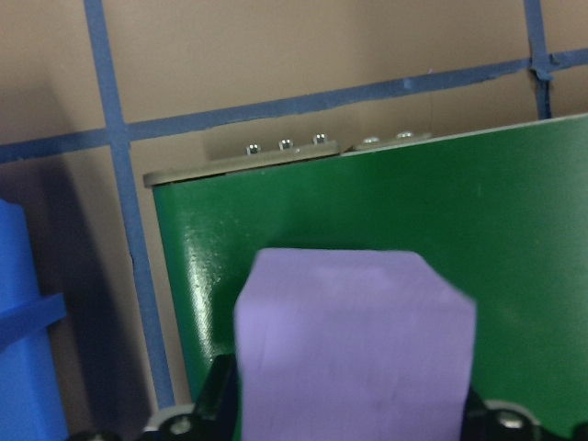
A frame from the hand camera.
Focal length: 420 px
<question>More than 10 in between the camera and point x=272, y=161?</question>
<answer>no</answer>
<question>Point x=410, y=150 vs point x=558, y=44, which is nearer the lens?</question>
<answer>point x=410, y=150</answer>
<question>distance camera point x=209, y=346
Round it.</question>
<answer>7 in</answer>
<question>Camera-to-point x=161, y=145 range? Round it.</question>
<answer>9 in</answer>
